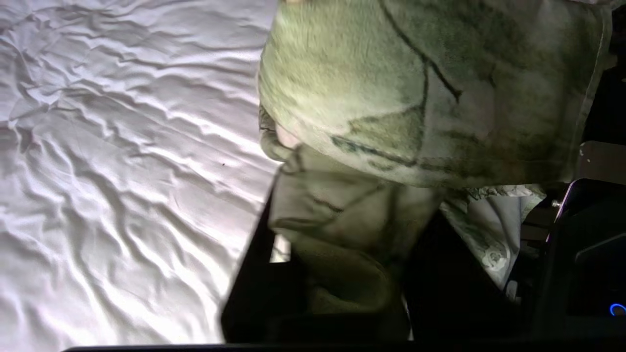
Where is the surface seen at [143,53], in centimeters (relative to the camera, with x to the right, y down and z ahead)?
(-27.0, -20.1, 49.8)

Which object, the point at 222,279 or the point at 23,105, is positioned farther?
the point at 23,105

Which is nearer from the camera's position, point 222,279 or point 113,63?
point 222,279

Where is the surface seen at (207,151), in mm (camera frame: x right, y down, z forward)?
(-145, -39, 434)

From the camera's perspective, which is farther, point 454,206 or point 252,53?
point 252,53

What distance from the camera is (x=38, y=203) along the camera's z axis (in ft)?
1.446

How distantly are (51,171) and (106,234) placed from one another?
144 mm

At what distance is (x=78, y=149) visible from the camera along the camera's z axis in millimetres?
458

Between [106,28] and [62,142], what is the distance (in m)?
0.207

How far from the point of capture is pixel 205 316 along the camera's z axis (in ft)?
1.218

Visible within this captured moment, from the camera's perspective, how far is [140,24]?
516 millimetres

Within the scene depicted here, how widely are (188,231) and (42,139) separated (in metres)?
0.286

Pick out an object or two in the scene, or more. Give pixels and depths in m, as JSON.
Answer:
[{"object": "wrinkled white sheet", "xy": [122, 170], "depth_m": 0.440}]

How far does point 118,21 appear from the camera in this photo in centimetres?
52.2

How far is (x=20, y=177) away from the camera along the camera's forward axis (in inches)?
17.91

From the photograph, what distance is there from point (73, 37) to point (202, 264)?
452mm

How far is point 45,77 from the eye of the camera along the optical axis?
19.91 inches

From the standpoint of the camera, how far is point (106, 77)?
494mm
